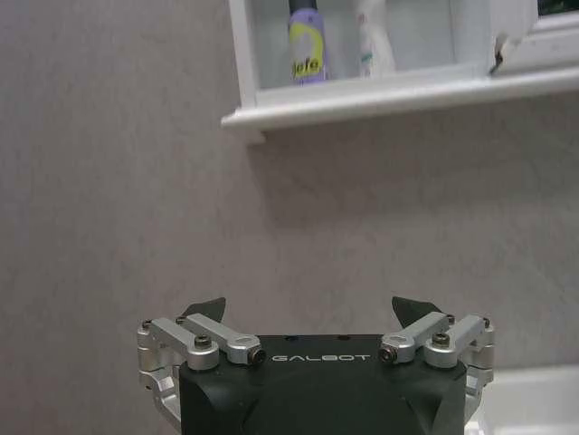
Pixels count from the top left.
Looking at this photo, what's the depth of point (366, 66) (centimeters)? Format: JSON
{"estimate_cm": 44.4}
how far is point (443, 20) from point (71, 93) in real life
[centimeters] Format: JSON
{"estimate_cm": 54.5}
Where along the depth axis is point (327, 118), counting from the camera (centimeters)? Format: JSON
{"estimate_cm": 40.1}
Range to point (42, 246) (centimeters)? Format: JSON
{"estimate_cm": 54.8}
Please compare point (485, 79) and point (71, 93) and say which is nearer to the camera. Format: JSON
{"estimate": "point (485, 79)"}
